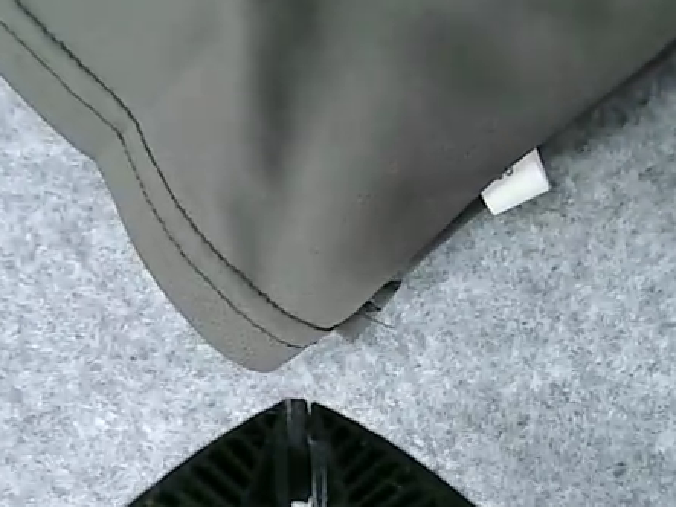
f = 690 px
So how long's the white tag, in cm? Answer in JSON. -> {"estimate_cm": 1.5}
For the log: distance between the olive shirt at (321, 118) and the white tag at (518, 182), in cm? Answer in JSON. -> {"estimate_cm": 4.7}
In this picture, how far from the camera is the olive shirt, in cm? Answer in JSON. -> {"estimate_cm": 15.8}
